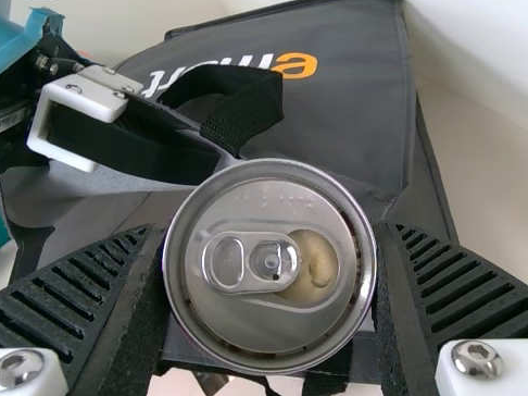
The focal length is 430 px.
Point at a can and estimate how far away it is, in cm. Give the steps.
Location: (269, 259)
Edge pixels: (269, 159), (269, 373)
Apparent size = 373 − 159 = 214 px
Real size ≈ 5.3 cm
Depth = focal length × real size / apparent size = 430 × 5.3 / 214 = 10.6 cm
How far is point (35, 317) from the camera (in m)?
0.078
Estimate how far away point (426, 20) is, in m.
0.468
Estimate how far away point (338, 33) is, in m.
0.373
